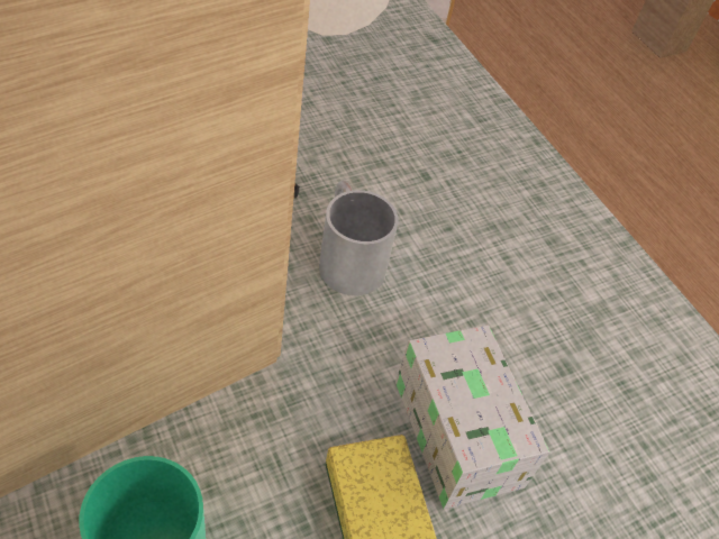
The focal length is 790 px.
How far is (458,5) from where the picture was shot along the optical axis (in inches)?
103.37

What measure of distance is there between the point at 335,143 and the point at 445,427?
1.322 ft

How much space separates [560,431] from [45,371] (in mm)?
431

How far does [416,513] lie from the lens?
60.7cm

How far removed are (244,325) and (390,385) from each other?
0.15 metres

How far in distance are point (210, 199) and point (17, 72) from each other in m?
0.16

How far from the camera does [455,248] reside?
0.82 meters

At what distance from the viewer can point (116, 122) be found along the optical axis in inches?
16.14

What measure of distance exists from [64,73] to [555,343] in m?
0.53

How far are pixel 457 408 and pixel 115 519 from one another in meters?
0.28

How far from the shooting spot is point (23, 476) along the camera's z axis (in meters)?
0.60

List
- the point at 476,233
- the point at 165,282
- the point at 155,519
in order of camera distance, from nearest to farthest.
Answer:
the point at 165,282, the point at 155,519, the point at 476,233

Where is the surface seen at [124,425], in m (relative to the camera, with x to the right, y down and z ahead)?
(-0.189, 0.125, 0.633)

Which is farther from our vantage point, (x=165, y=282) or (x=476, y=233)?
(x=476, y=233)

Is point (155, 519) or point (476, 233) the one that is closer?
point (155, 519)

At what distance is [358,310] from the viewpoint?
756mm

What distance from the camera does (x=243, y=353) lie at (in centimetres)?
66.2

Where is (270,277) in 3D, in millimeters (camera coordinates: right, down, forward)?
(-68, 6, 603)

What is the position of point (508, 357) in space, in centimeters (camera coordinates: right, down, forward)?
(14.0, 8.3, 74.3)

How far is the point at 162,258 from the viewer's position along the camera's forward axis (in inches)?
20.13

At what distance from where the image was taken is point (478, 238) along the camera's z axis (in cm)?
83.3

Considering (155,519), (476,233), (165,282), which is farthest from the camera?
(476,233)
